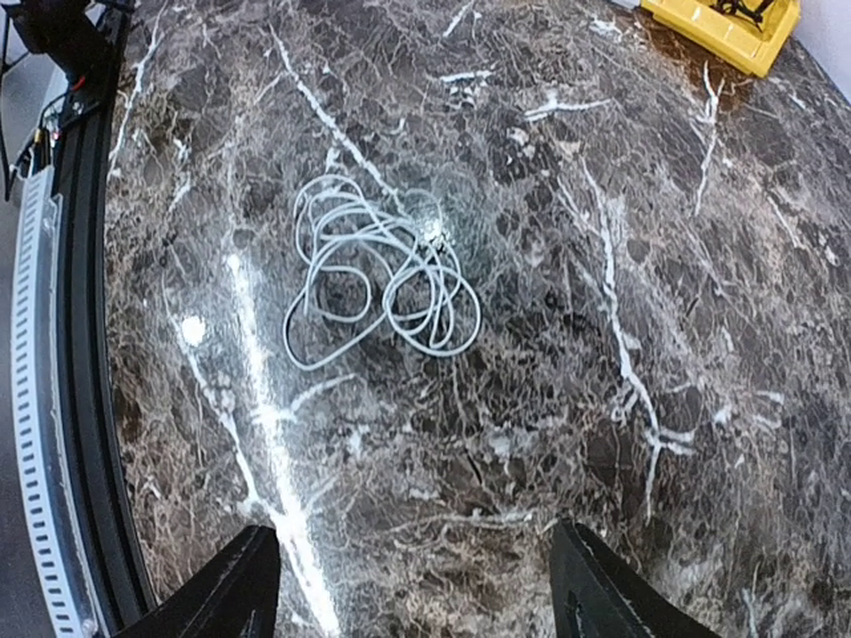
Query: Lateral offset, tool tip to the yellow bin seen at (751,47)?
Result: 10.7 inches right
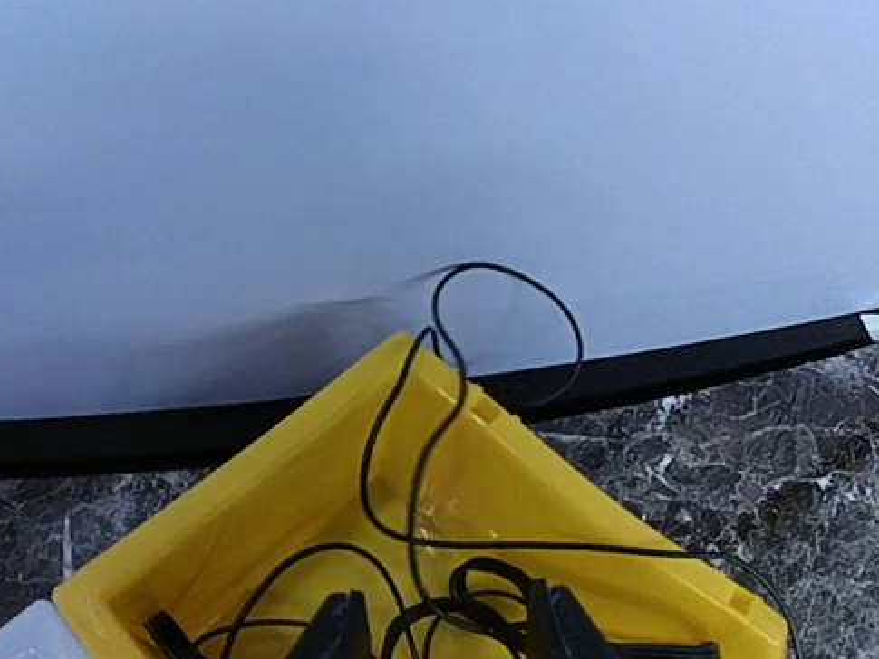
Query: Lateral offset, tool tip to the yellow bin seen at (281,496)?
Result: 1.7 inches left
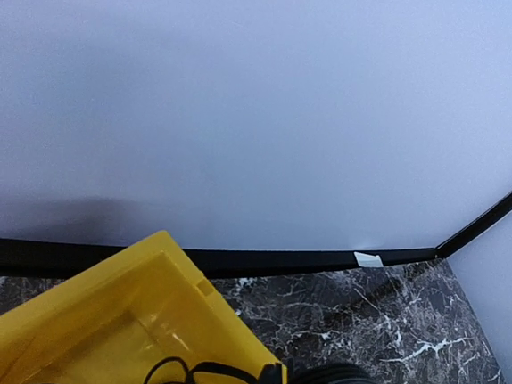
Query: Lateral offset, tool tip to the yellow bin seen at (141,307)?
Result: 3.3 inches left
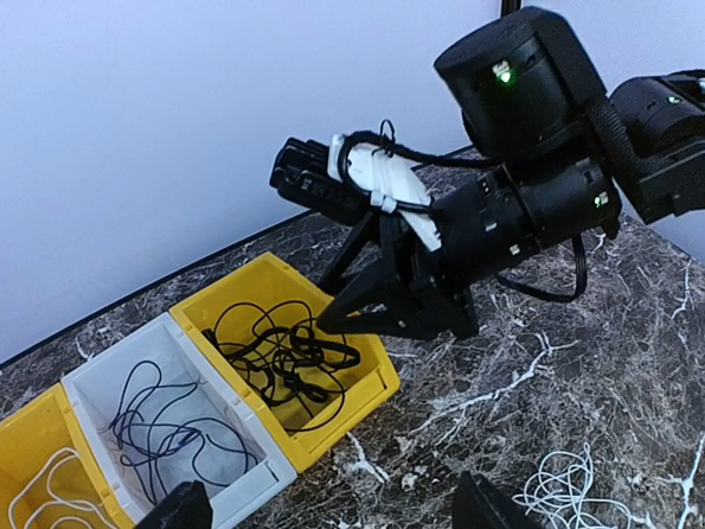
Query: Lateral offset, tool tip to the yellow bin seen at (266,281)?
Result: 2.4 inches left
